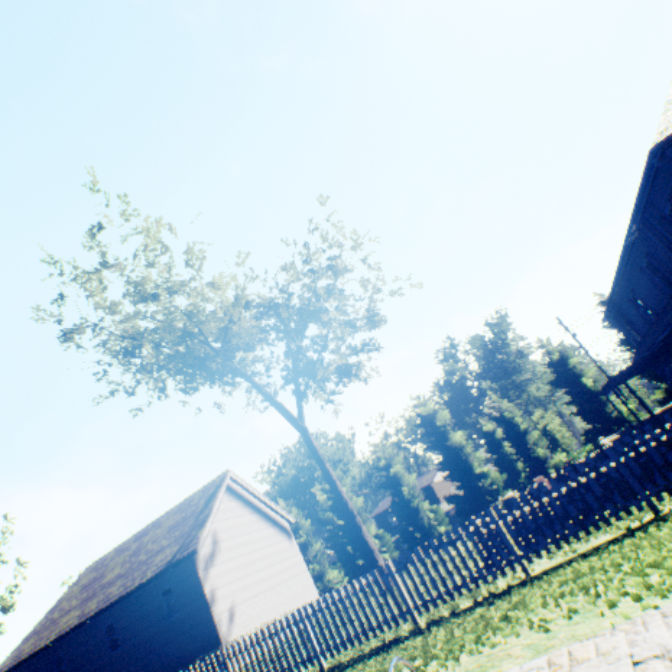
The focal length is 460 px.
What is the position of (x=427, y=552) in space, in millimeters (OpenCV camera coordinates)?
(1976, 4832, 10432)

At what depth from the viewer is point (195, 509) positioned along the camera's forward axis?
1155 inches

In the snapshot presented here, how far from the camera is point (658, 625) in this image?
14.9 ft

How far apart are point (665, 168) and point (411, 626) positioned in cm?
1379

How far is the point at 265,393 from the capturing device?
25.1 meters

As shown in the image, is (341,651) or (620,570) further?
(341,651)

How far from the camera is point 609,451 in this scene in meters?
9.42

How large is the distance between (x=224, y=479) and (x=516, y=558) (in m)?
23.8

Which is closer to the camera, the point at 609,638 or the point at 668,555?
the point at 609,638

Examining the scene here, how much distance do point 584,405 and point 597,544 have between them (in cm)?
2895

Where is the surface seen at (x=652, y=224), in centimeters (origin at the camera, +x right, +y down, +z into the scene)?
(1074, -379, 1647)

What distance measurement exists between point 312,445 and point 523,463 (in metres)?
20.5

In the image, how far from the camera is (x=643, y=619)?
482 centimetres

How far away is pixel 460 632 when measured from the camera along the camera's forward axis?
7.89 meters

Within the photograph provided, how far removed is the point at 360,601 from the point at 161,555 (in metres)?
20.9

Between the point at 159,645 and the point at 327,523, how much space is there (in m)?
41.9

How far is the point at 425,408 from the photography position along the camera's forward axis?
3965 cm

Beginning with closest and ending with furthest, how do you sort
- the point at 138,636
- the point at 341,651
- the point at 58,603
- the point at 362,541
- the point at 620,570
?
the point at 620,570 → the point at 341,651 → the point at 362,541 → the point at 138,636 → the point at 58,603

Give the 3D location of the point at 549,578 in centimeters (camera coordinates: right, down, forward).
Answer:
(358, 412, 806)

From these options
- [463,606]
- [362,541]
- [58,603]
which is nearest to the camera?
[463,606]

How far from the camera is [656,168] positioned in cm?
1364

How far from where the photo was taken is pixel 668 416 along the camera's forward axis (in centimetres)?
914

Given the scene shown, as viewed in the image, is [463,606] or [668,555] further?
[463,606]
